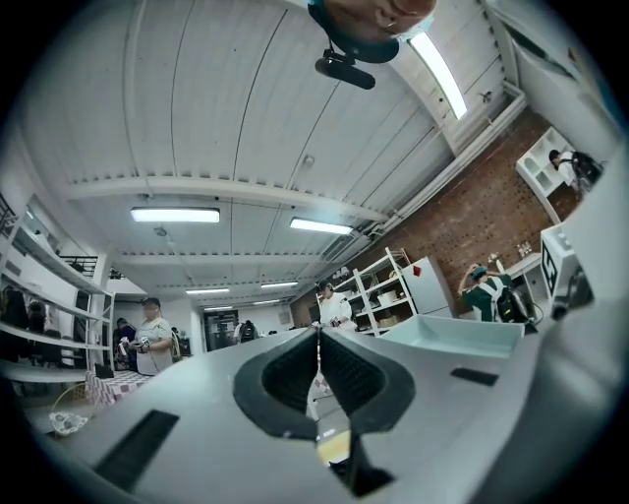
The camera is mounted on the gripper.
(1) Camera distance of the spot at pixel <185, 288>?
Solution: 147.0 in
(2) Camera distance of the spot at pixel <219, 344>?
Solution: 159.5 in
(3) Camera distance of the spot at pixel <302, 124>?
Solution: 52.0 in
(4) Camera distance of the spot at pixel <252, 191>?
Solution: 68.4 in
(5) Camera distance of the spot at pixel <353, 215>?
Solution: 109.1 in
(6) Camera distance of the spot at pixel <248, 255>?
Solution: 132.3 in
